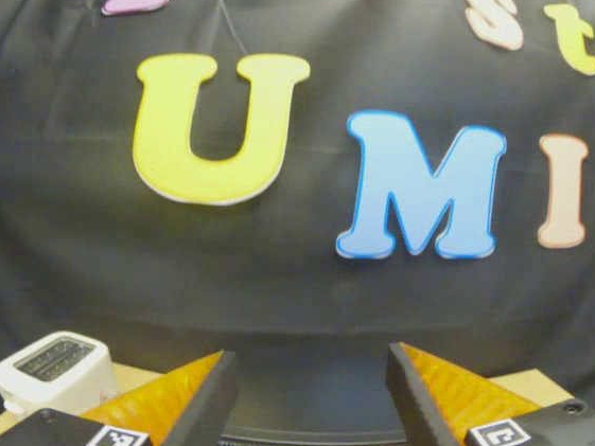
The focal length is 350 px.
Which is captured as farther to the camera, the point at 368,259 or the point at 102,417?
the point at 368,259

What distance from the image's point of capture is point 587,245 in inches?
25.70

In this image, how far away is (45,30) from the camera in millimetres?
551

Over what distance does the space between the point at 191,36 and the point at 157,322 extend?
688 mm

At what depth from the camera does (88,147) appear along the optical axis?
593 mm

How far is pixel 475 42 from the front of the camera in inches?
24.00

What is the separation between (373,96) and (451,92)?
0.18 metres

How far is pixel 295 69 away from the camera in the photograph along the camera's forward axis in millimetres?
610

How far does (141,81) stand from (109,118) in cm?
11.0

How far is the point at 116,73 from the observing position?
0.59 m

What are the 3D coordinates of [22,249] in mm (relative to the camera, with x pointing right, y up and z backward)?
(-629, -83, -589)

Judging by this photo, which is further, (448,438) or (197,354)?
(197,354)

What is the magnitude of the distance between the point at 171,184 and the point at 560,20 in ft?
3.83

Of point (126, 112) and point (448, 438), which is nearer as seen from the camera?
point (448, 438)

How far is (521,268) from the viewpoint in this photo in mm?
651

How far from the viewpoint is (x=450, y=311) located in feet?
2.13

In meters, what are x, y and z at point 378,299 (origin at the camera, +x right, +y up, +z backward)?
(0.158, -0.173, -0.645)

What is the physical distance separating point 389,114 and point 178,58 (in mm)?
456

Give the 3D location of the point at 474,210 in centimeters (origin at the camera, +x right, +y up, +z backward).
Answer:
(36.8, 2.5, -63.9)

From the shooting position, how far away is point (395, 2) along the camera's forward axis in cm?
59.6

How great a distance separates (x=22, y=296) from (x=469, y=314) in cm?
104.0
